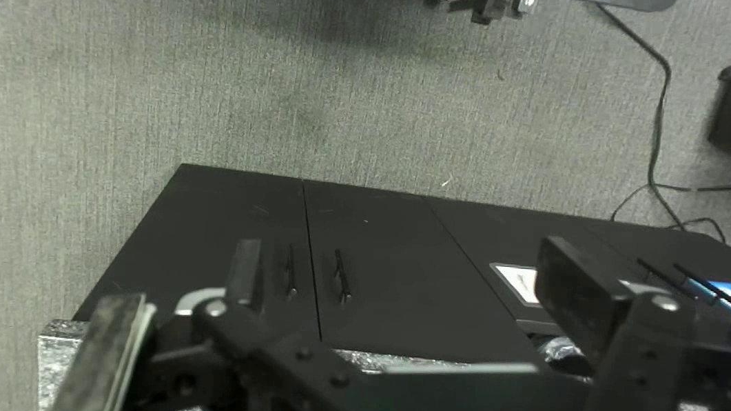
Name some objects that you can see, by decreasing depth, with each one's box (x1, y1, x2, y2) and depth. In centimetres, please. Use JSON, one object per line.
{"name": "black cabinet", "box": [426, 198, 648, 334], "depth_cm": 110.2}
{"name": "black cabinet", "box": [75, 164, 318, 337], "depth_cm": 87.4}
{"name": "black cabinet", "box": [305, 182, 538, 362], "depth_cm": 85.5}

